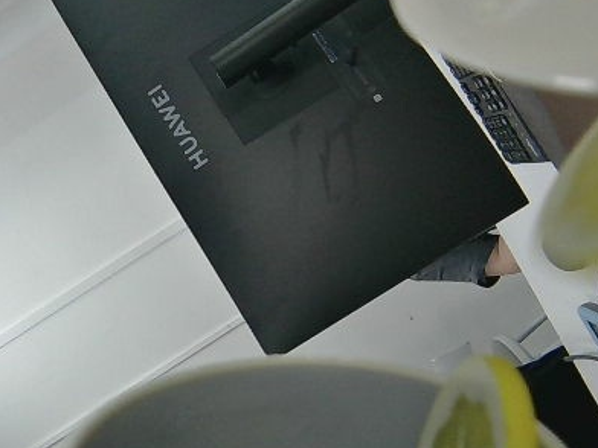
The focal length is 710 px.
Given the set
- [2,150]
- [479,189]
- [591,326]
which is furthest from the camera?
[2,150]

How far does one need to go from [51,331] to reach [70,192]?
53.0 cm

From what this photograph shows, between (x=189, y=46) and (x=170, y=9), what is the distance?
0.051 meters

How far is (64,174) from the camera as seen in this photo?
249.4 centimetres

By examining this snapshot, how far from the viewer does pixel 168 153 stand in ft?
2.493

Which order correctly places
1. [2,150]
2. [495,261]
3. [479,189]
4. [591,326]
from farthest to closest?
[2,150]
[495,261]
[591,326]
[479,189]

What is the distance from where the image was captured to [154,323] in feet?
8.599

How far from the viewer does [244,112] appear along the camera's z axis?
762 mm

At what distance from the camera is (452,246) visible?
741 mm

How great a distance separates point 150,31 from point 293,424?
70.7cm

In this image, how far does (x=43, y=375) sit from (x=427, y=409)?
2693 millimetres

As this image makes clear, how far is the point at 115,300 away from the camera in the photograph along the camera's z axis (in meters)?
2.587

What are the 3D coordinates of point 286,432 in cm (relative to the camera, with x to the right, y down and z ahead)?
(-0.3, 4.5, 15.0)

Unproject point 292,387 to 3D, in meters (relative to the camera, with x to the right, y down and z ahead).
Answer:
(-0.002, 0.035, 0.150)

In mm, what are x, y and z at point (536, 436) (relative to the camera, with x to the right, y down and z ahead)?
(42, 38, 128)

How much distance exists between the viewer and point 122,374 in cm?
263.1

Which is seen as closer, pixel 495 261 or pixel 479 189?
pixel 479 189

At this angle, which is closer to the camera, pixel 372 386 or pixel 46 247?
pixel 372 386

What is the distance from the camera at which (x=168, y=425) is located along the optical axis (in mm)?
140

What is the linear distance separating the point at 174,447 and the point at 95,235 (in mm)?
2506

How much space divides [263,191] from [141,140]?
0.148 m

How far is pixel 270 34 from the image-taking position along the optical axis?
0.691 m

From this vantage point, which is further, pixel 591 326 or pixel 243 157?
pixel 591 326
